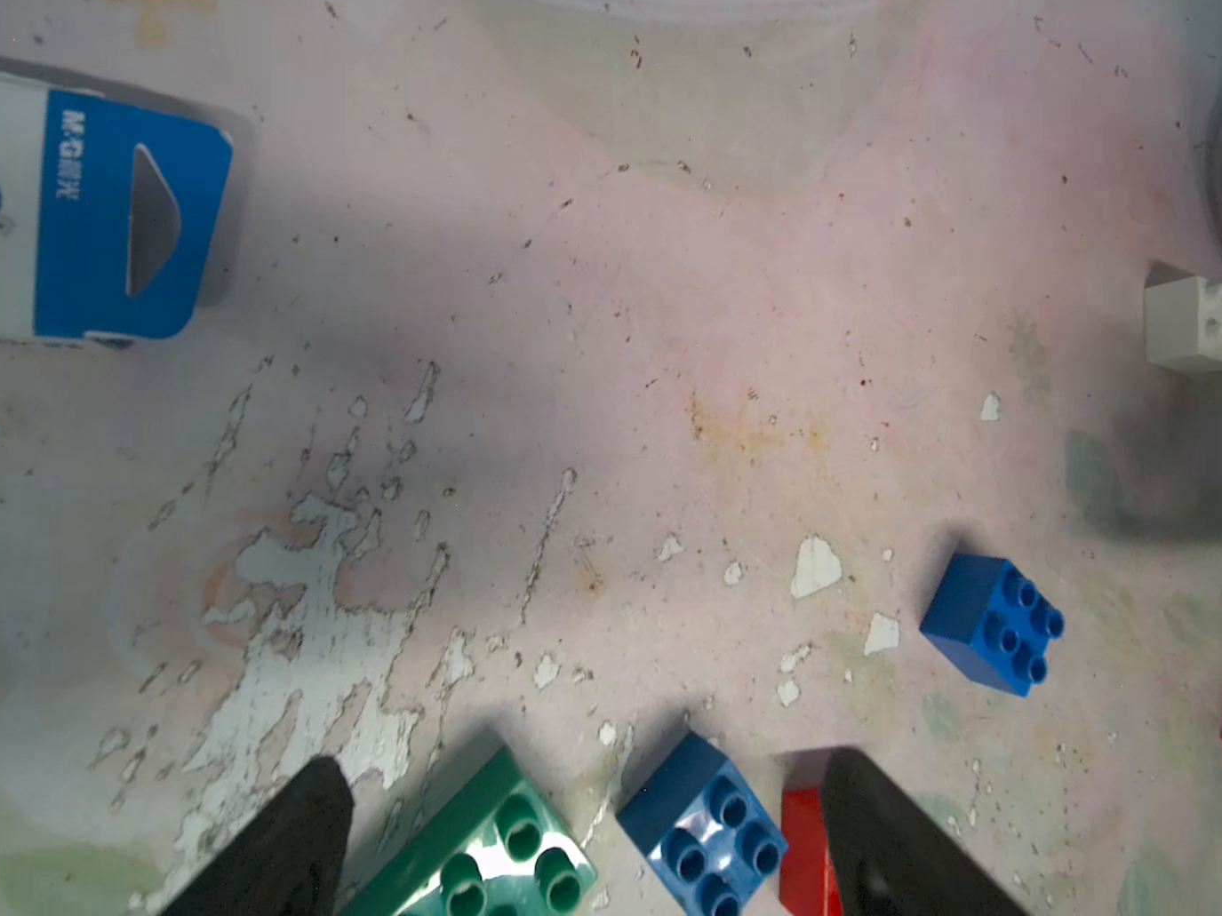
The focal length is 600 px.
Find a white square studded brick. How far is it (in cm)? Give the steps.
Pixel: (1196, 321)
Edges: (1198, 276), (1198, 373)
Span in pixels = 373 − 276 = 97 px
Physical span ≈ 4.1 cm
Depth = focal length × physical span / span in pixels = 600 × 4.1 / 97 = 25.4 cm
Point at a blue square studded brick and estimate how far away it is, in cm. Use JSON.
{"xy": [703, 829], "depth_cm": 15.2}
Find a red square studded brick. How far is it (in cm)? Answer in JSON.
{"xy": [800, 856], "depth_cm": 17.4}
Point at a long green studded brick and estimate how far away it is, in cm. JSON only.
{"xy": [487, 848], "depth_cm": 13.6}
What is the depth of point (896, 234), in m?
0.215
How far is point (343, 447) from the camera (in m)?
0.147
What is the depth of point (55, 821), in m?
0.124
